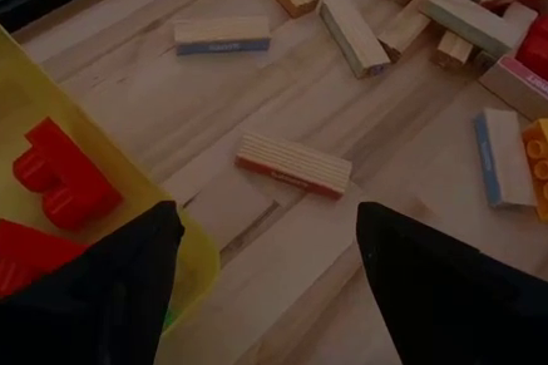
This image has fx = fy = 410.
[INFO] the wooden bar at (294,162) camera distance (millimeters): 272
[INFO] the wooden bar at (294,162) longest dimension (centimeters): 7.7
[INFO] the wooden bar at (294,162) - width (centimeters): 2.7
